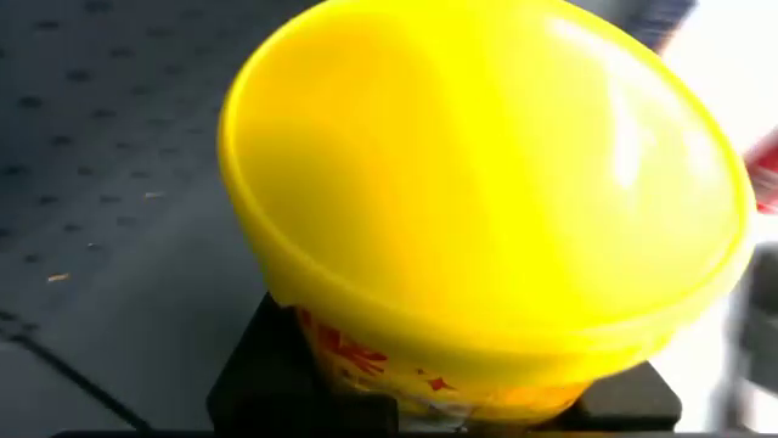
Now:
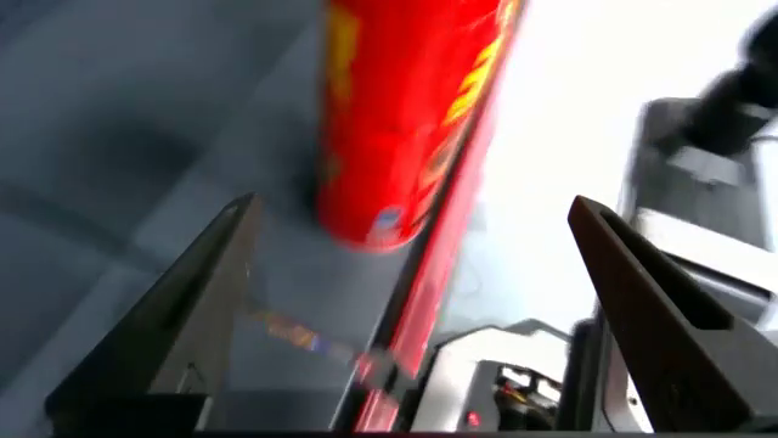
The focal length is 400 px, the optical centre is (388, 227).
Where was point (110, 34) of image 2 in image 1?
[214, 221]
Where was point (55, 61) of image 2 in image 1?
[166, 255]
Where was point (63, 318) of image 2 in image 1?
out of view
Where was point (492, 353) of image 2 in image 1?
out of view
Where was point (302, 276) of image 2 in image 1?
out of view
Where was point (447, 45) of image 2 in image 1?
moved
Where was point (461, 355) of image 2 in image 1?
out of view
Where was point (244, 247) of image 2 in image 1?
on the gripper
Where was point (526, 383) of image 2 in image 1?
out of view
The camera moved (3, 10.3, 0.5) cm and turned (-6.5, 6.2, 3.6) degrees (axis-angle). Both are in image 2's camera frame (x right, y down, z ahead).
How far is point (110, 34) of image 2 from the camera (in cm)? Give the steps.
Match in image 1: (214, 221)
Lens distortion: small
With the camera's turn undone = (214, 221) rotated by (6.5, -6.2, -3.6) degrees = (157, 187)
Shift in y = 187 - 34 = 153 px
Pixels from centre = 187 - 227 = -40 px
Depth = (focal length * move down - pixels from centre * move ahead) / shift = (400 * 10.3 - (-40) * 0.5) / 153 = (4120 - (-20)) / 153 = 4140 / 153 = 27.1 cm
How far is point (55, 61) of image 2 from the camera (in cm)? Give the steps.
Match in image 1: (166, 255)
Lens distortion: small
With the camera's turn undone = (166, 255) rotated by (6.5, -6.2, -3.6) degrees = (107, 226)
Shift in y = 226 - 61 = 165 px
Pixels from centre = 226 - 227 = -1 px
Depth = (focal length * move down - pixels from centre * move ahead) / shift = (400 * 10.3 - (-1) * 0.5) / 165 = (4120 - (-0.5)) / 165 = 4120.5 / 165 = 25.0 cm
